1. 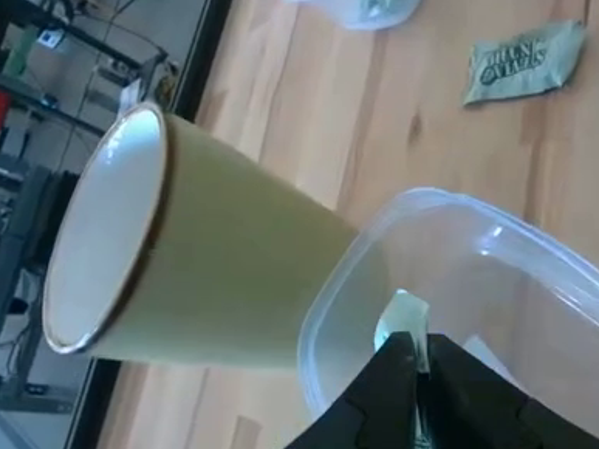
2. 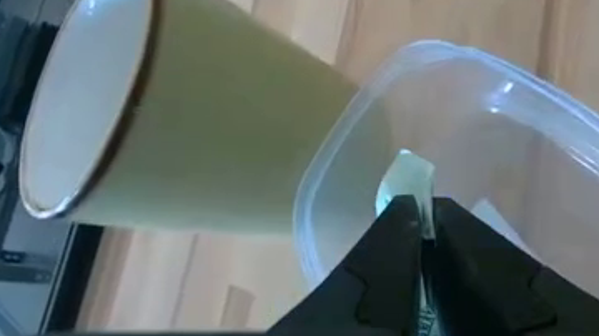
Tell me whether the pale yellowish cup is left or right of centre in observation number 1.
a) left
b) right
a

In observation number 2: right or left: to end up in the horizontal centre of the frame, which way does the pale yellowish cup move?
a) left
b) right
b

